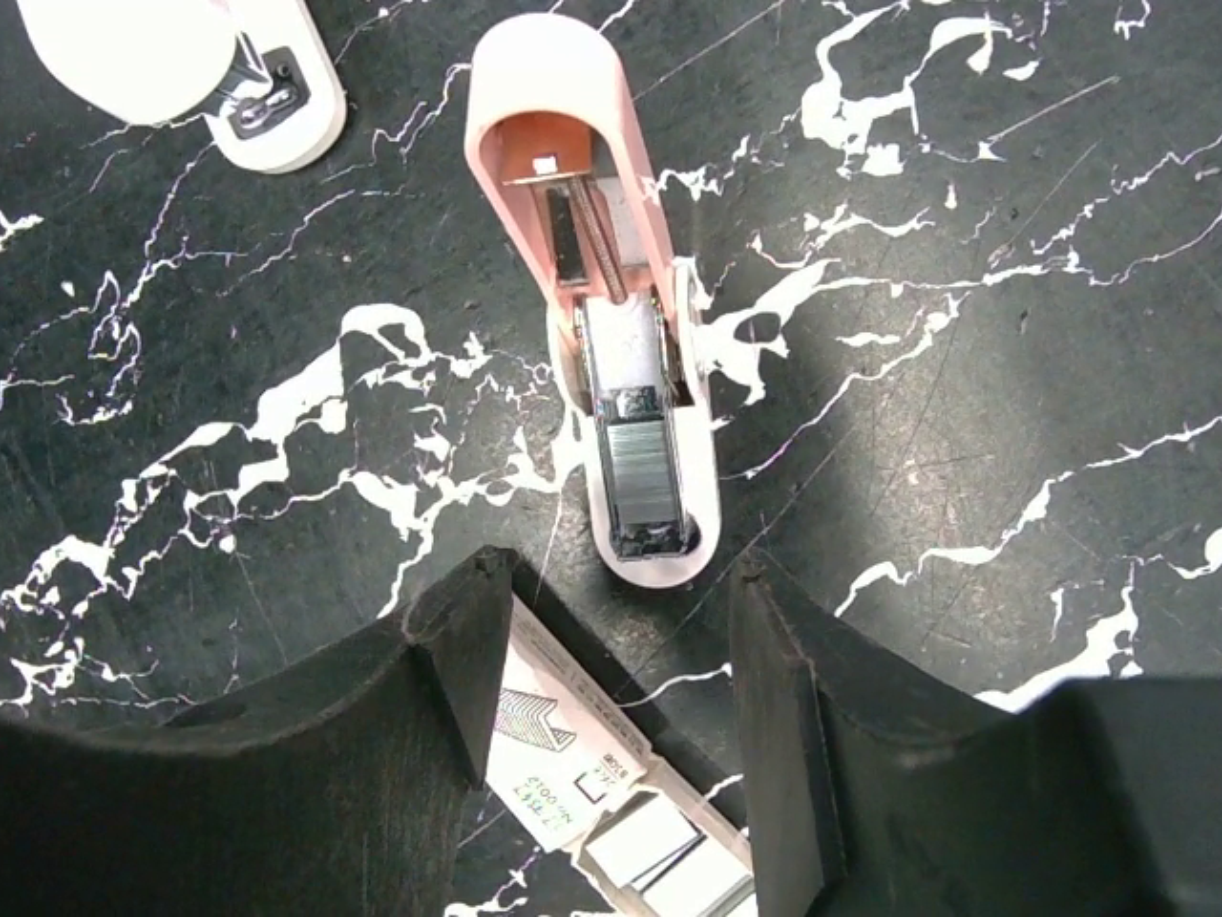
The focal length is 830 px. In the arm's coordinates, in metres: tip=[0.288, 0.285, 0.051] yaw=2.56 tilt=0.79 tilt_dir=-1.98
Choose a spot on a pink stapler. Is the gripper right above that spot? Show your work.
Pink stapler: pixel (558, 161)
Spot straight below the gripper: (636, 541)
Offset right in the picture ≈ -0.001 m
Offset up in the picture ≈ 0.063 m
Picture right, in the arm's axes = (cos(yaw), sin(yaw)) = (cos(2.56), sin(2.56)) = (-0.836, 0.549)
Picture up, in the arm's axes = (-sin(yaw), cos(yaw)) = (-0.549, -0.836)
Move = offset right * picture right + offset up * picture up = -0.001 * (-0.836, 0.549) + 0.063 * (-0.549, -0.836) = (-0.034, -0.053) m
Goal = tip + move = (0.288, 0.285) + (-0.034, -0.053) = (0.254, 0.232) m
Length of the move = sqrt((-0.034)^2 + (-0.053)^2) = 0.063 m
Lined up (within 0.02 m)? 0.063 >= 0.02, so no
